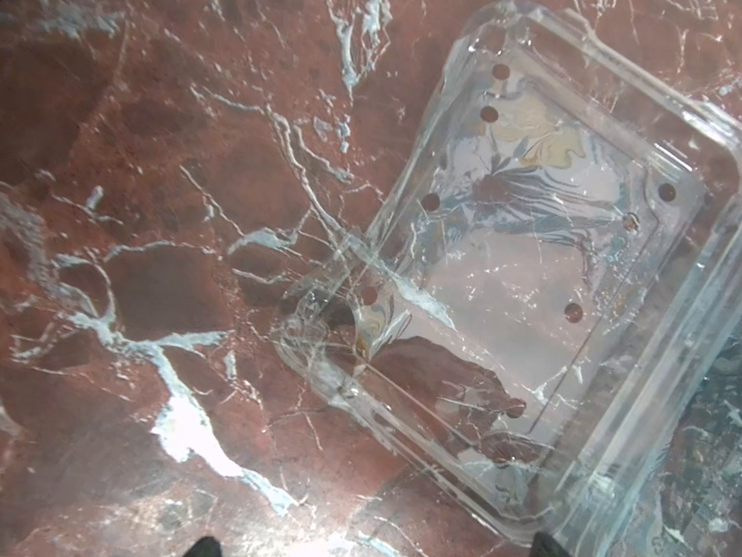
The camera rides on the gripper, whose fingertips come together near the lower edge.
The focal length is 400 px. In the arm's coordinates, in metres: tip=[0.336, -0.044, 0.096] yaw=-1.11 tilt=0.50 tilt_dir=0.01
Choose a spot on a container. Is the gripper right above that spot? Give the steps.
Container: pixel (563, 327)
Spot straight below the gripper: (330, 446)
Error right in the image ≈ 0.114 m
Error up in the image ≈ 0.048 m
Image right, in the arm's axes = (cos(yaw), sin(yaw)) = (cos(-1.11), sin(-1.11)) = (0.445, -0.896)
Image up, in the arm's axes = (-sin(yaw), cos(yaw)) = (0.896, 0.445)
Move = error right · image right + error up · image up = 0.114 · (0.445, -0.896) + 0.048 · (0.896, 0.445) = (0.094, -0.081) m
Target = tip + move = (0.336, -0.044) + (0.094, -0.081) = (0.430, -0.125) m
Distance to move = √(0.094² + (-0.081)²) = 0.124 m
Lined up (within 0.02 m)? 0.124 ≥ 0.02, so no
